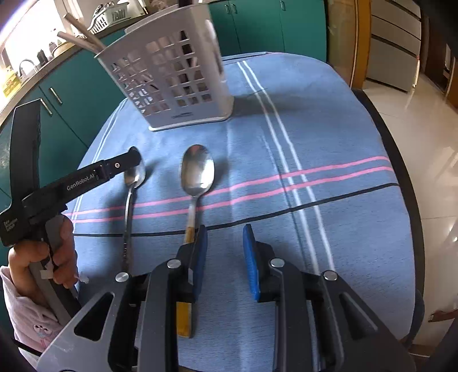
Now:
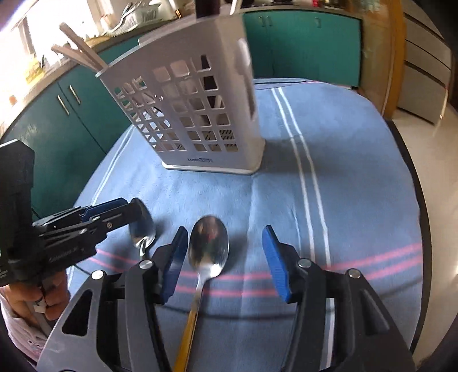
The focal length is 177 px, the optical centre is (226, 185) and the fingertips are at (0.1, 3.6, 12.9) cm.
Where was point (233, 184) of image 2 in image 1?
[211, 128]
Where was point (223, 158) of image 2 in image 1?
[201, 109]
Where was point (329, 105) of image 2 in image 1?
[288, 67]
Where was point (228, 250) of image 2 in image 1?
[213, 169]
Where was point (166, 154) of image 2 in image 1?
[153, 116]
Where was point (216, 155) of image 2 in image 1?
[195, 108]
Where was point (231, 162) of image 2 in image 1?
[207, 112]
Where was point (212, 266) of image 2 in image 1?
[202, 184]
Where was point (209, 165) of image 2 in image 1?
[189, 119]
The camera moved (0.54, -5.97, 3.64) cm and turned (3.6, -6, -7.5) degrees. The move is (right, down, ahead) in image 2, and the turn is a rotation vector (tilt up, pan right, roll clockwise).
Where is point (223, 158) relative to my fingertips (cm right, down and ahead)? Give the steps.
Same point in image 1: (201, 109)
Lens distortion: too large to triangulate
Depth by eye ≈ 18.8 cm
Right of the camera = (x - centre x) × depth / focal length = (223 - 226) × 18.8 / 177 = -0.3 cm
Down from the camera = (y - centre y) × depth / focal length = (158 - 185) × 18.8 / 177 = -2.9 cm
From the fingertips = (right, down, depth) - fingertips = (-0.3, -2.9, 18.8) - (0.1, 3.6, 12.9) = (-0.4, -6.5, 5.9) cm
If I closed now, would that point be between the fingertips? no
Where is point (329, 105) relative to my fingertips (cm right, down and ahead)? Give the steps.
Same point in image 1: (288, 67)
Lens distortion: too large to triangulate
Depth by eye ≈ 23.3 cm
Right of the camera ≈ 16.8 cm
Down from the camera ≈ -13.2 cm
From the fingertips = (right, down, depth) - fingertips = (16.8, -13.2, 23.3) - (0.1, 3.6, 12.9) = (16.7, -16.8, 10.4) cm
If I closed now, would that point be between the fingertips? no
